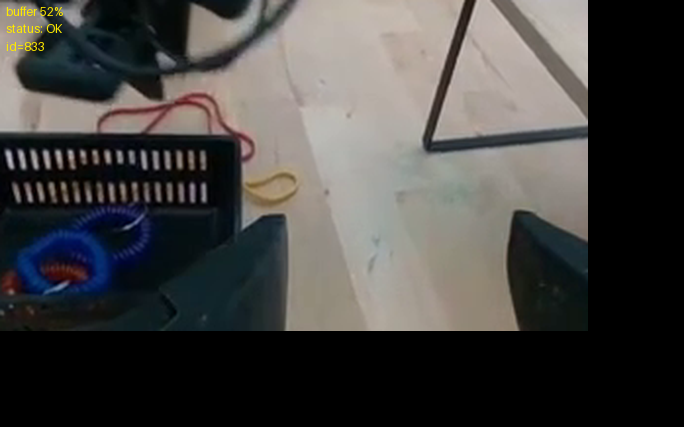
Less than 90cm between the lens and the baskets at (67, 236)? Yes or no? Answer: Yes.
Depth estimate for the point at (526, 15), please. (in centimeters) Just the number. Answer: 32.9
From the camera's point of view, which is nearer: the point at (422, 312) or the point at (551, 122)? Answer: point at (422, 312)
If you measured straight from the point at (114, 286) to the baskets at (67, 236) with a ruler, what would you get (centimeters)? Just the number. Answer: 3.8
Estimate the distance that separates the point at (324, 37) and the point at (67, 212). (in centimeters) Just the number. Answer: 27.4
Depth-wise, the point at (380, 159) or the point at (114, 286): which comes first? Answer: point at (114, 286)
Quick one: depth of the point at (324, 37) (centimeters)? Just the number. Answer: 56.4
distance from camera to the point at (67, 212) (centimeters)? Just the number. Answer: 39.9
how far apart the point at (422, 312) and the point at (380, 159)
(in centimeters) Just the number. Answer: 12.6
